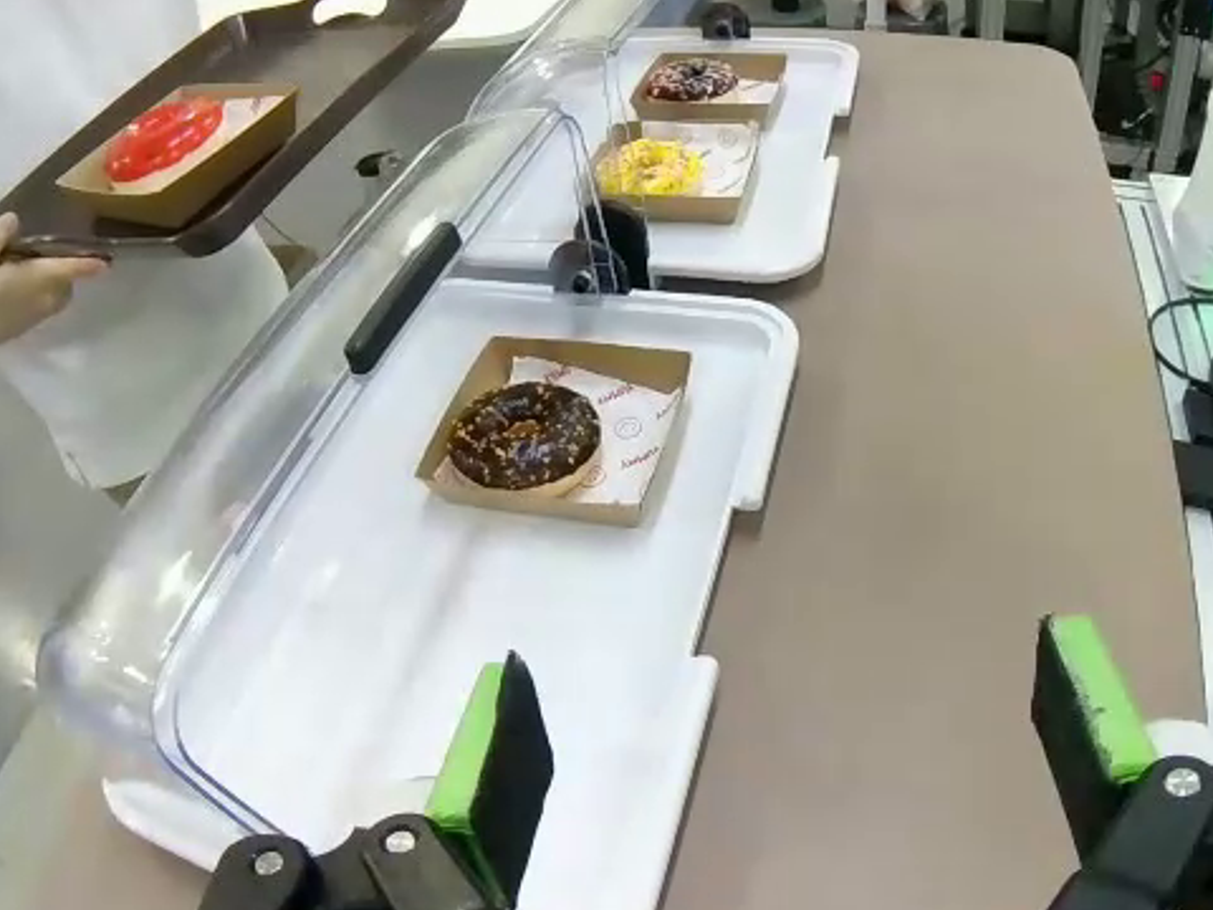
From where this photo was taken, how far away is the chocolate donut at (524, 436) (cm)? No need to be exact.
54 centimetres
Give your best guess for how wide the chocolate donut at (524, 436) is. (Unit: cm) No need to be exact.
9 centimetres
